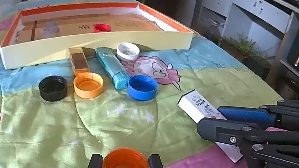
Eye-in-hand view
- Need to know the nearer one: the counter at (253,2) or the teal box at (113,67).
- The teal box
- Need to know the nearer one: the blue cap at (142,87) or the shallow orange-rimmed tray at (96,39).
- The blue cap
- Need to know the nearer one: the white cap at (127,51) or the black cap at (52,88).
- The black cap
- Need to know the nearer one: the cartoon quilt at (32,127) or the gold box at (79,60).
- The cartoon quilt
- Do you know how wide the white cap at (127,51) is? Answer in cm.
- 3.2 cm
